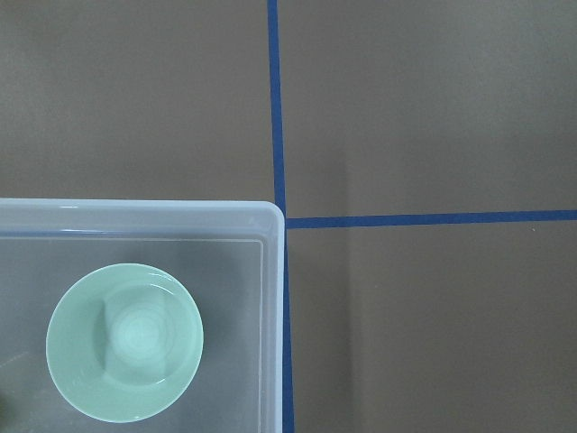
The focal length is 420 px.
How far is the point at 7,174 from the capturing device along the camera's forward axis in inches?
15.02

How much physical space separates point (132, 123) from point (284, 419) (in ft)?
0.99

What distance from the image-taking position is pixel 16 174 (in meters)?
0.38

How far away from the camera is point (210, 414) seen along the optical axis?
359mm

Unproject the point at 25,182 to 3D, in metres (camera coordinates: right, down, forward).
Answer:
(-0.240, -0.033, 0.381)

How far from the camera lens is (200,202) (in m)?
0.29

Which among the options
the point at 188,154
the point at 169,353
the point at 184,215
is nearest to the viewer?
the point at 184,215

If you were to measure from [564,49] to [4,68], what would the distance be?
1.844ft

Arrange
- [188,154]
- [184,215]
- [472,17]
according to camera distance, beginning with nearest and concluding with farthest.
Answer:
[184,215]
[188,154]
[472,17]

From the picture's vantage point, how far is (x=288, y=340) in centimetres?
37.2

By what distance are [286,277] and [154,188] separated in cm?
14.7

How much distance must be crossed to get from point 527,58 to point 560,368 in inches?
12.08

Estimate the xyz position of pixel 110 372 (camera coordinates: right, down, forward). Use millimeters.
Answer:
(-153, 131, 360)

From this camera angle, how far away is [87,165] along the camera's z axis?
0.39 metres

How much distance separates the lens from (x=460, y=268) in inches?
15.42

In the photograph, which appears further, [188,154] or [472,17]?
[472,17]

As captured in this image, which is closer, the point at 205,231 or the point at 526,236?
the point at 205,231

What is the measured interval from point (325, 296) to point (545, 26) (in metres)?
0.36

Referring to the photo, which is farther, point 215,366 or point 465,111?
point 465,111

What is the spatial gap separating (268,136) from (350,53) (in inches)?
4.73

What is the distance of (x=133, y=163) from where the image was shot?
0.39 meters

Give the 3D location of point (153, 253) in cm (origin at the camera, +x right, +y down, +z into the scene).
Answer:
(-12.2, 3.1, 37.8)

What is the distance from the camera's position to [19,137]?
15.25 inches
